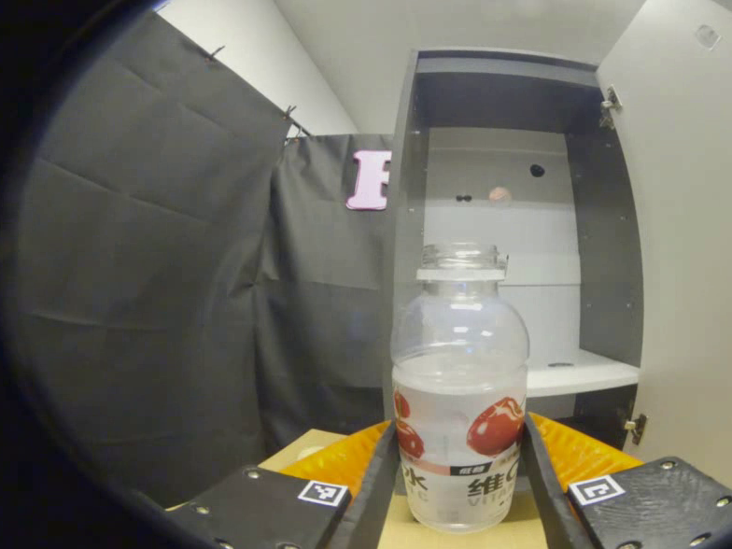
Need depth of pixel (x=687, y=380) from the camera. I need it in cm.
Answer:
17
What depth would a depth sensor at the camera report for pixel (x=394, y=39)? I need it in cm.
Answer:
198
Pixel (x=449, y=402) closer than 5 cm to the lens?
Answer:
no
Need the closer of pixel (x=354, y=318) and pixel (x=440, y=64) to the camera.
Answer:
pixel (x=440, y=64)
